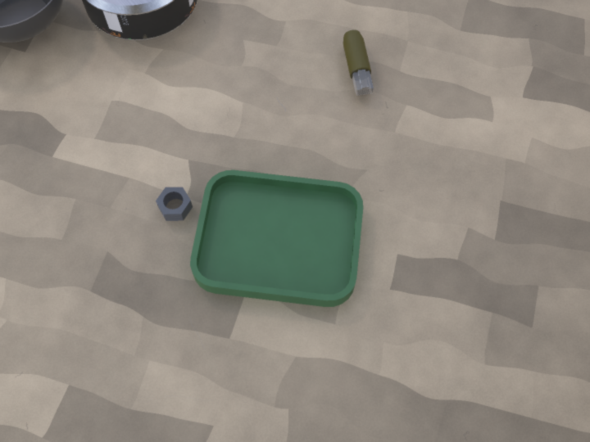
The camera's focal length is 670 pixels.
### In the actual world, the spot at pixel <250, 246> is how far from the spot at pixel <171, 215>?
54 millimetres

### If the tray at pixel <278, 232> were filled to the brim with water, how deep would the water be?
9 millimetres

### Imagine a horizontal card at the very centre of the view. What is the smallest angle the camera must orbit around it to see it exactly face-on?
25°

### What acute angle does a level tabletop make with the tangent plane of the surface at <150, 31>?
90°

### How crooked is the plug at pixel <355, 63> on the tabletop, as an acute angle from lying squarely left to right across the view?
82°

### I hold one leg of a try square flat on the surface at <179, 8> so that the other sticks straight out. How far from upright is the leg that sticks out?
90°

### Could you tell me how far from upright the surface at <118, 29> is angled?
0°

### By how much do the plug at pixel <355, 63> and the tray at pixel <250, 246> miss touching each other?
74 millimetres

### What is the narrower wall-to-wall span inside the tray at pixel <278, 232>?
72 millimetres

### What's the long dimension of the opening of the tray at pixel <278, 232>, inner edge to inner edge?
93 millimetres

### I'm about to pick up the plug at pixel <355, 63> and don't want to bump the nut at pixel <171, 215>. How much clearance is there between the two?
137 millimetres

